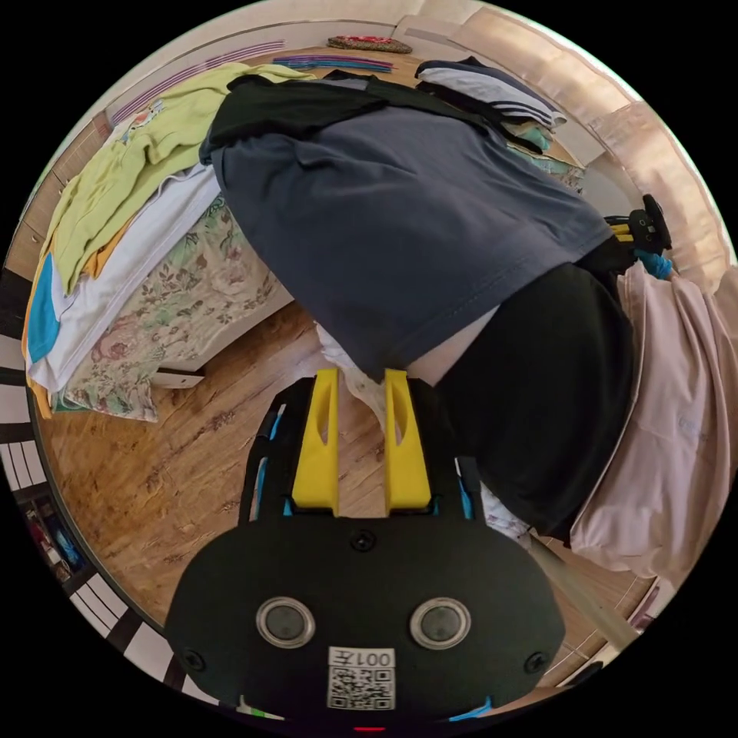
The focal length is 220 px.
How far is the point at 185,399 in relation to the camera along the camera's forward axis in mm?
612

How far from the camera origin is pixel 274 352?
0.684 meters

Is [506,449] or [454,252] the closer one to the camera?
[454,252]

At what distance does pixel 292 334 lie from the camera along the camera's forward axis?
2.291ft

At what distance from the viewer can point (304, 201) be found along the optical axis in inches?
6.20

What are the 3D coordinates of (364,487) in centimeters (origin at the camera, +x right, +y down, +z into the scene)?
(-3.5, 41.1, 71.4)

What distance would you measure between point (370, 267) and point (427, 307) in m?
0.051

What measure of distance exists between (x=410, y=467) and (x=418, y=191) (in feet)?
0.572

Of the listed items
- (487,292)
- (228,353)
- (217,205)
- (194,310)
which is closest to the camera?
(487,292)

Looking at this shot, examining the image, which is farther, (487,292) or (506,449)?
(506,449)

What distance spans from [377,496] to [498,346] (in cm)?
76.5

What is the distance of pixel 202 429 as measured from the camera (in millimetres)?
620

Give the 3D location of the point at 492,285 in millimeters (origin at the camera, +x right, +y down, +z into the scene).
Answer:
(70, -52, 110)

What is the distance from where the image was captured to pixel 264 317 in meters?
0.586

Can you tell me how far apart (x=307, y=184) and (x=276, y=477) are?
24.1 cm

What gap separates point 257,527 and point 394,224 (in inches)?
6.79

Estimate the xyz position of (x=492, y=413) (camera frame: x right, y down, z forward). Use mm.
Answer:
(82, 28, 135)

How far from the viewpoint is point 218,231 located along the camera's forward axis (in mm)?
196

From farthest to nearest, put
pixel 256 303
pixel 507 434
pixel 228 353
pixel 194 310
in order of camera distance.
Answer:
pixel 228 353, pixel 256 303, pixel 194 310, pixel 507 434

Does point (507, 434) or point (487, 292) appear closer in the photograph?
point (487, 292)

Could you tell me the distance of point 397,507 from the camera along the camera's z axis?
62mm

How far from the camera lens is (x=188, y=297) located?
0.251 meters

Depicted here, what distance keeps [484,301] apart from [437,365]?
2.03 inches
